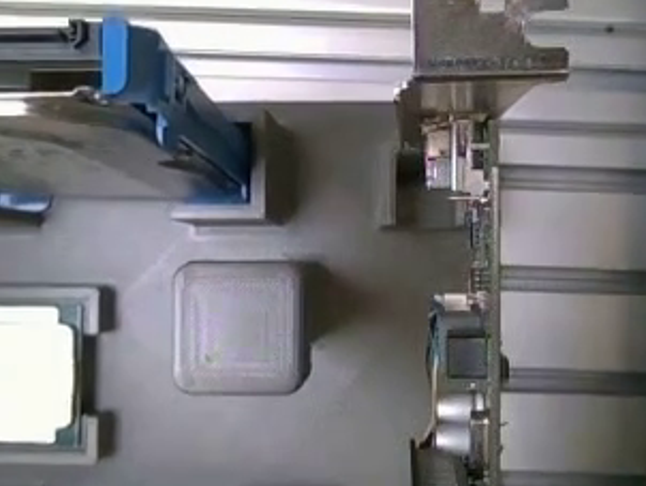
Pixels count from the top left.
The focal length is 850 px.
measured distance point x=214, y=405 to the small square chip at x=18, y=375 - 0.072 m
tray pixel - x=351, y=420
